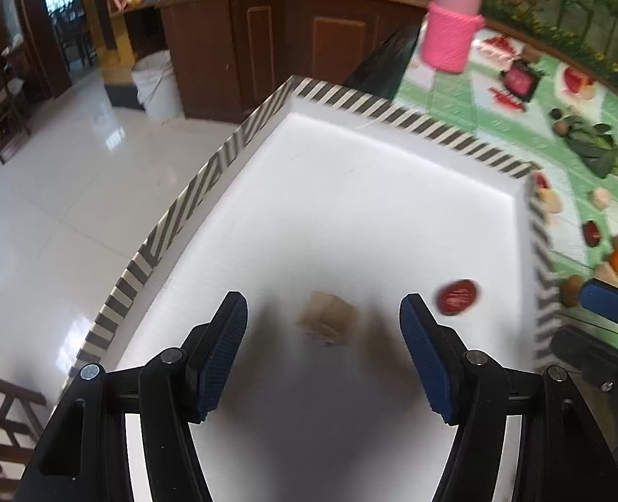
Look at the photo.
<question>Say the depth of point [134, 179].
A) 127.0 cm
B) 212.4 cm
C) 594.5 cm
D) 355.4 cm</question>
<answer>A</answer>
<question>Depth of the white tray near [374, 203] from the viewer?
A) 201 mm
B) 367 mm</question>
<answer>A</answer>
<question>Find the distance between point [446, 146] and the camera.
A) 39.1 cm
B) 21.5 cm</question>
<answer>B</answer>
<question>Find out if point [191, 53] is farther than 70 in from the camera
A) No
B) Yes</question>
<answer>A</answer>
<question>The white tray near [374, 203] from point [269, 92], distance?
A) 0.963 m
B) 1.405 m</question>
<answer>B</answer>
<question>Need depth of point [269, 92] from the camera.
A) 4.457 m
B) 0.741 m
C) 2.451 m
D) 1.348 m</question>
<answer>D</answer>
